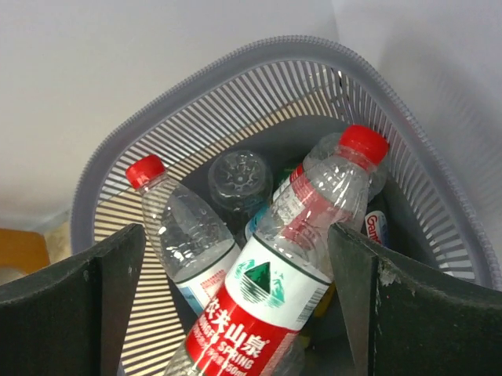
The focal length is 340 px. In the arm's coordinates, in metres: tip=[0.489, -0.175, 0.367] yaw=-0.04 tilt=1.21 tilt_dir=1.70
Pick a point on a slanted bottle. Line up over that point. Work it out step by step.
Slanted bottle: pixel (293, 267)
Spot straight below the gripper: (285, 247)
Offset right in the image ~ 0.006 m
Offset up in the image ~ -0.013 m
Image right, in the arm's axes = (cos(yaw), sin(yaw)) = (cos(-0.04), sin(-0.04)) = (0.999, -0.040)
Image up, in the arm's axes = (-sin(yaw), cos(yaw)) = (0.040, 0.999)
Move = offset right * image right + offset up * image up = 0.006 * (0.999, -0.040) + (-0.013) * (0.040, 0.999) = (0.005, -0.013) m
Goal = tip + move = (0.489, -0.175) + (0.005, -0.013) = (0.494, -0.188) m
Distance to move = sqrt(0.005**2 + (-0.013)**2) = 0.014 m
Lined up already (within 0.02 m)? 0.014 < 0.02, so yes
